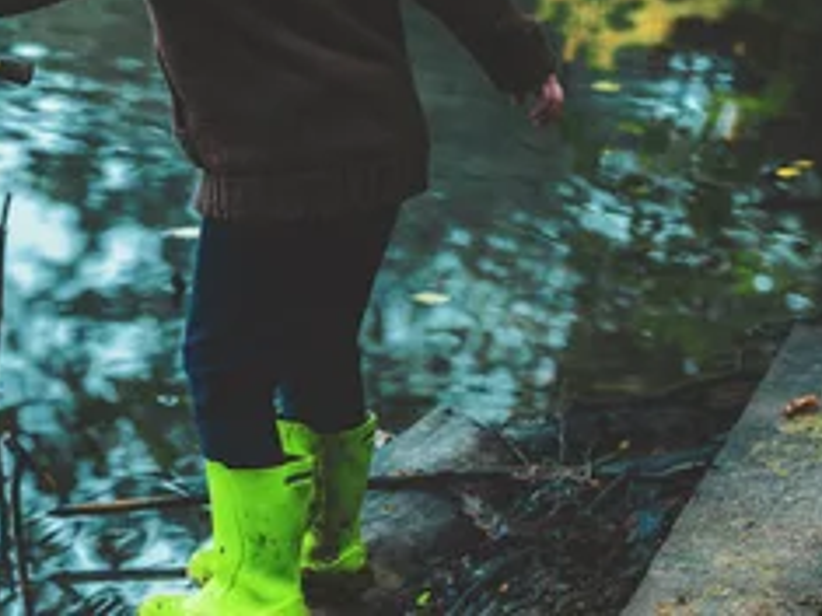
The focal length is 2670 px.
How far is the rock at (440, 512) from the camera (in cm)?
409.4
